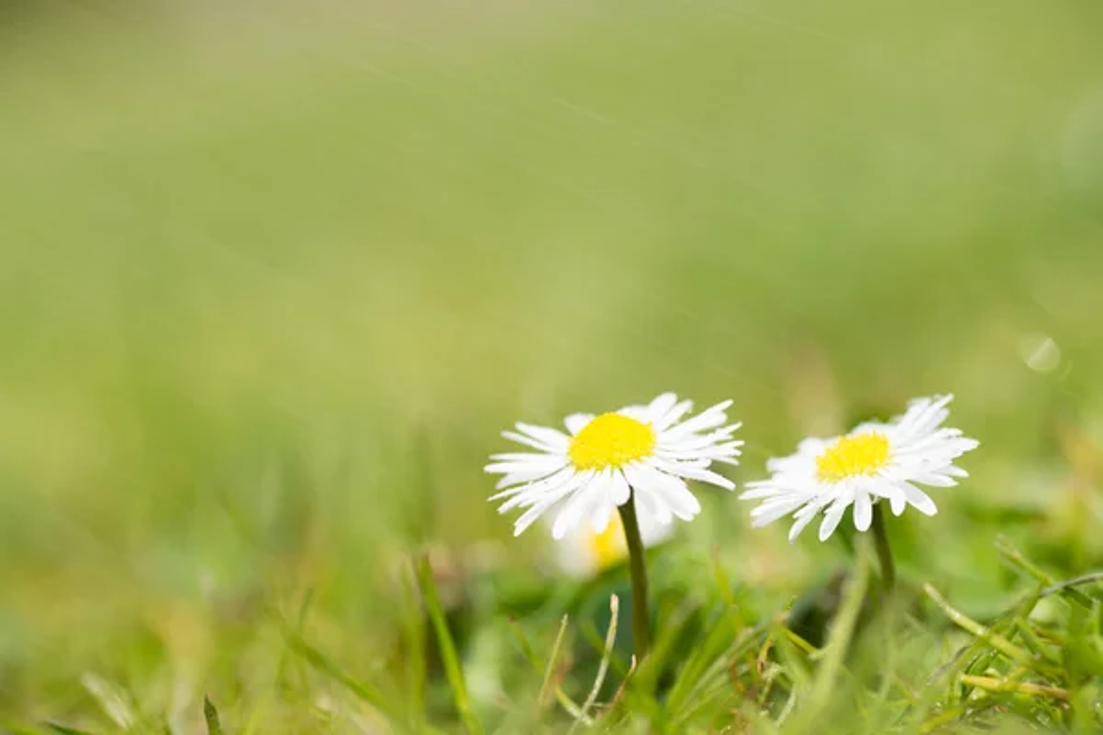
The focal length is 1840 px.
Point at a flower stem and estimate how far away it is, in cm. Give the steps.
Location: (636, 577)
Opposite edges: (631, 495), (642, 660)
Size in pixels = √((642 − 631)² + (660 − 495)²) = 165 px
Actual size ≈ 1.4 cm
Depth = focal length × actual size ÷ size in pixels = 1840 × 1.4 ÷ 165 = 15.6 cm
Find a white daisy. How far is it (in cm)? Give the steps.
Location: (616, 463)
Opposite edges: (491, 497), (741, 441)
Size in pixels = √((741 − 491)² + (497 − 441)²) = 256 px
Actual size ≈ 2.2 cm
Depth = focal length × actual size ÷ size in pixels = 1840 × 2.2 ÷ 256 = 15.8 cm
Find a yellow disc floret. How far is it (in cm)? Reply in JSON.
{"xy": [611, 443], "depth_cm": 15.7}
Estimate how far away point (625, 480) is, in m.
0.154
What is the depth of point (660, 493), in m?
0.151
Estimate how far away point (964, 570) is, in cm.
18.3
